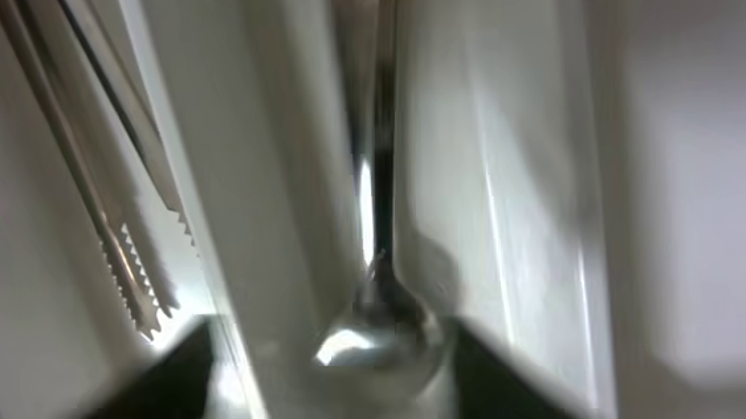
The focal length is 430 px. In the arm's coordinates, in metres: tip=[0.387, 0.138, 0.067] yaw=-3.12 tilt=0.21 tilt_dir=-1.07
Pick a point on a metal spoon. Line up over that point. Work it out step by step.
Metal spoon: at (374, 326)
Spot straight below the gripper: (347, 223)
Gap right in the image ≈ 0.011 m
Gap up in the image ≈ -0.039 m
Image right, in the arm's axes = (cos(yaw), sin(yaw)) = (cos(-3.12), sin(-3.12)) = (-1.000, -0.022)
Image up, in the arm's axes = (-sin(yaw), cos(yaw)) = (0.022, -1.000)
Move = gap right × image right + gap up × image up = 0.011 × (-1.000, -0.022) + (-0.039) × (0.022, -1.000) = (-0.012, 0.039) m
Goal = tip + move = (0.387, 0.138) + (-0.012, 0.039) = (0.375, 0.177) m
Length of the move = √((-0.012)² + 0.039²) = 0.041 m
Already lined up (within 0.02 m)? 0.041 ≥ 0.02, so no
